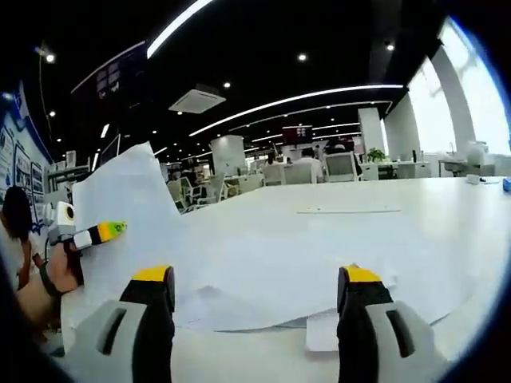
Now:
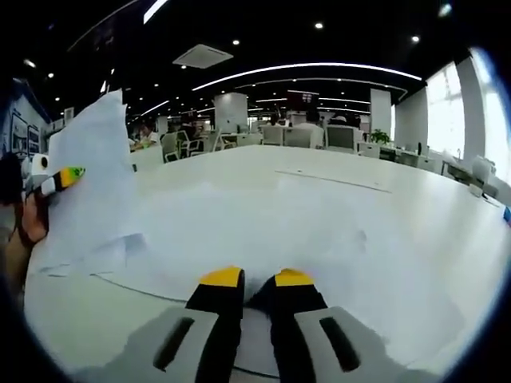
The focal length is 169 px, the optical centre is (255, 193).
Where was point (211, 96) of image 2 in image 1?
[208, 141]
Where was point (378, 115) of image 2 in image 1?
[369, 133]
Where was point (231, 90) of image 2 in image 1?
[227, 133]
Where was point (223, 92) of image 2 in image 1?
[218, 135]
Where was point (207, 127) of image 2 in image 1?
[207, 171]
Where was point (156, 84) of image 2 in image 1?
[154, 131]
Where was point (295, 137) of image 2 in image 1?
[296, 173]
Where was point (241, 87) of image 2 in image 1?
[236, 129]
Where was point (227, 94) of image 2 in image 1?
[223, 137]
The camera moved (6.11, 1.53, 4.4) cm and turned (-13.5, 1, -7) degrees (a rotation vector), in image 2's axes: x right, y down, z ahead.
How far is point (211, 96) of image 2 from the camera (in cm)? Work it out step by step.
Match in image 1: (208, 141)
Lens distortion: too large to triangulate
Depth by eye ≈ 483.7 cm
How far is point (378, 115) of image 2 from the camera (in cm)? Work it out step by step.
Match in image 1: (369, 133)
Lens distortion: too large to triangulate
Depth by eye ≈ 390.7 cm
